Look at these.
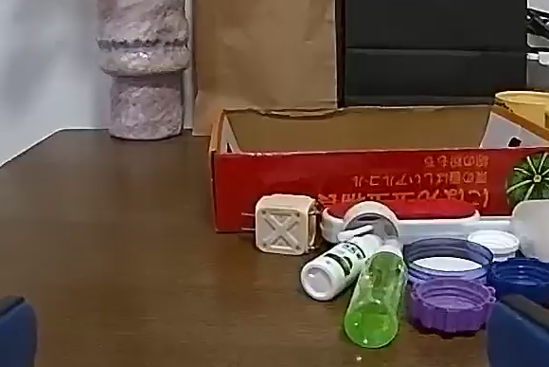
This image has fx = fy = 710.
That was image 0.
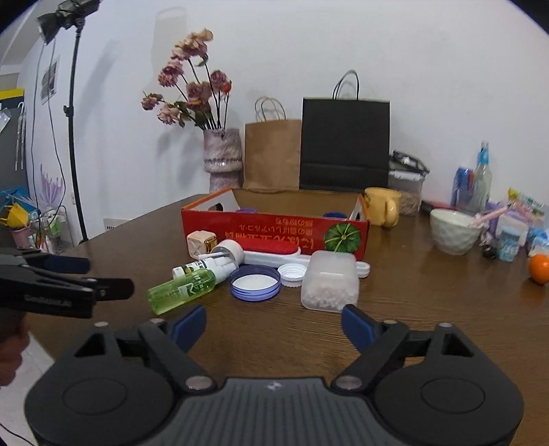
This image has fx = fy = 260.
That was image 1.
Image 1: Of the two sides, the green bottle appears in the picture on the left.
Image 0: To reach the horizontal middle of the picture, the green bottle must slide left.
